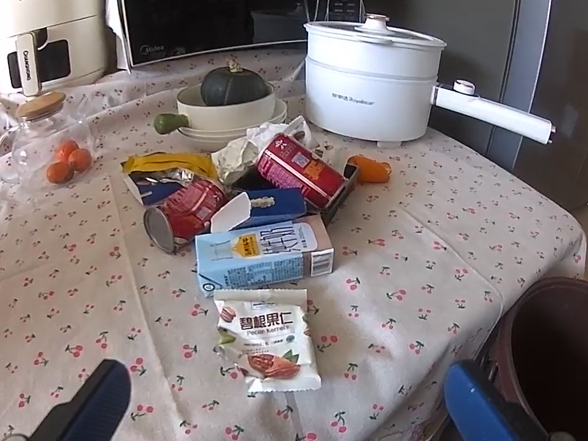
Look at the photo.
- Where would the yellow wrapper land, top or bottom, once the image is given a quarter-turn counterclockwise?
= bottom
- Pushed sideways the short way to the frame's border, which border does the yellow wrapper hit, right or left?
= left
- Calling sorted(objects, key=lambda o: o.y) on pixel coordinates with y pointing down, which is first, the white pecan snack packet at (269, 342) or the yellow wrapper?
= the yellow wrapper
